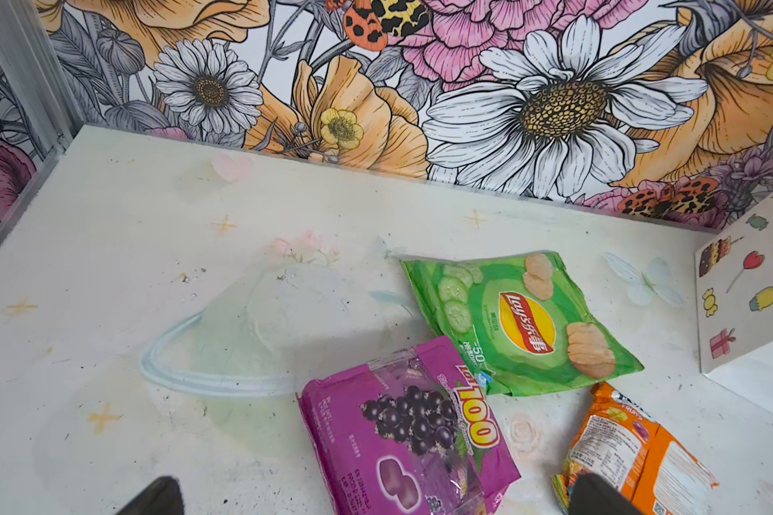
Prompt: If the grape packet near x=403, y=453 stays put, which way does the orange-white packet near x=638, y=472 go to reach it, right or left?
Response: left

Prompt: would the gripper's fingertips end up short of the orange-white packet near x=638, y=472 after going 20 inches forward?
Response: no

